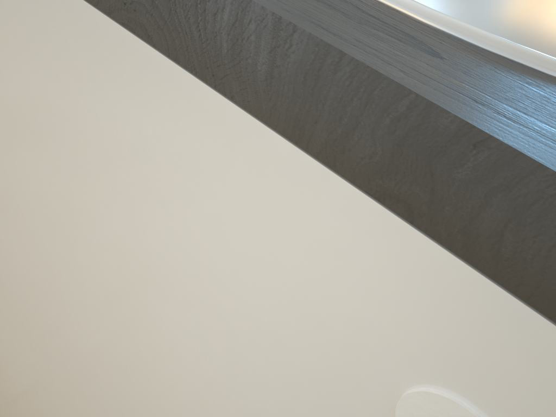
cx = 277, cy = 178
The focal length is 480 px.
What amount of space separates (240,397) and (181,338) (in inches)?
1.9

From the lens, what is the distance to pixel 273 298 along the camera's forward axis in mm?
219

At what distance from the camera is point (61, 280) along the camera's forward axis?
38cm

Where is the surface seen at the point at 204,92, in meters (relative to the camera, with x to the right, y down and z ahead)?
(-0.03, -0.04, 0.20)

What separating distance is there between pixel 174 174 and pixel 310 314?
0.09m

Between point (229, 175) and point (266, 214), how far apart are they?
0.02 meters

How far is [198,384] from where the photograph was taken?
295 mm

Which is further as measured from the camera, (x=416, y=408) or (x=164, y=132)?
(x=164, y=132)

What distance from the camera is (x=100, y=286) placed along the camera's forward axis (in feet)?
1.10

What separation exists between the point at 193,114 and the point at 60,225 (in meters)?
0.19

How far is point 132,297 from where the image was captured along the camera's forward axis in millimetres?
309

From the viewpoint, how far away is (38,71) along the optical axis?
28 cm

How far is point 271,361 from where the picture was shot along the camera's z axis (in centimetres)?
24

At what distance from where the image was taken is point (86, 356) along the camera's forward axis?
404 mm

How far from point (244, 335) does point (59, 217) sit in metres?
0.17

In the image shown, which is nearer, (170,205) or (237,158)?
(237,158)

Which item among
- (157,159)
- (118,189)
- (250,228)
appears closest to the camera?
(250,228)

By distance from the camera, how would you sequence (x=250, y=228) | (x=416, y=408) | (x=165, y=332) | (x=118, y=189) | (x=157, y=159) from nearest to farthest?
(x=416, y=408) < (x=250, y=228) < (x=157, y=159) < (x=118, y=189) < (x=165, y=332)

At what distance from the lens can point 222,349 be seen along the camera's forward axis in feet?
0.86

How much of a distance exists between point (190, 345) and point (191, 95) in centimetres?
16

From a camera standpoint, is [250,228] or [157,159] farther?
[157,159]

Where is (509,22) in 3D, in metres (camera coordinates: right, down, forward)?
(0.25, -0.17, 0.51)

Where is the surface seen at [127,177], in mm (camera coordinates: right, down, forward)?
(-81, 0, 260)
